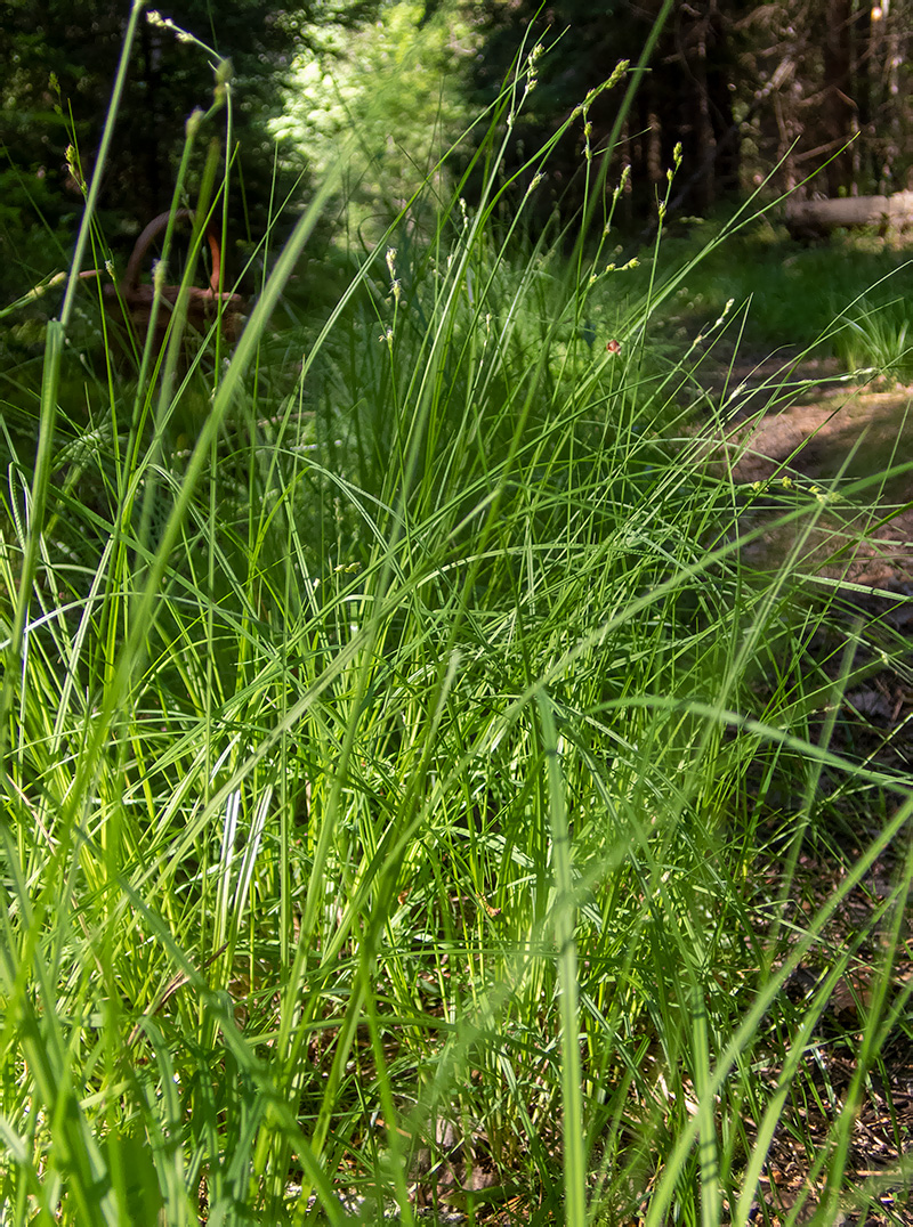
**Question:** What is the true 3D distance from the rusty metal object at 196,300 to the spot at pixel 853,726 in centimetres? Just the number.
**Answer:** 198

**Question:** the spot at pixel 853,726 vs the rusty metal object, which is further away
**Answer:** rusty metal object

